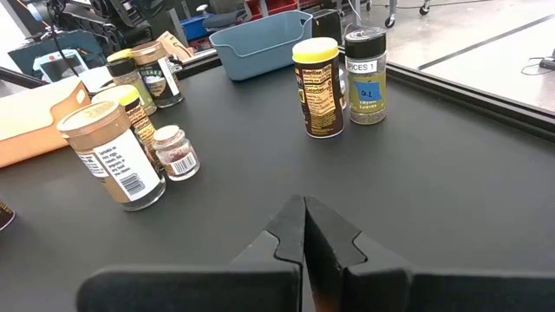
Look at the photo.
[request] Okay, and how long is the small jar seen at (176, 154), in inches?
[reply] 2.6 inches
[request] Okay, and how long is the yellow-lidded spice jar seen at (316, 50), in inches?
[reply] 4.5 inches
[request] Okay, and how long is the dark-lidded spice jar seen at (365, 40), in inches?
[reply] 4.2 inches
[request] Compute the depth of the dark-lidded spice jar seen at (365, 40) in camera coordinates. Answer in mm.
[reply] 286 millimetres
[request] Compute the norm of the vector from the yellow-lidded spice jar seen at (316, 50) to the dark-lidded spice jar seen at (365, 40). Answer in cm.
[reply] 5.1 centimetres
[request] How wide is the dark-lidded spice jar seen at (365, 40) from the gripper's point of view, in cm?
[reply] 4.1 centimetres
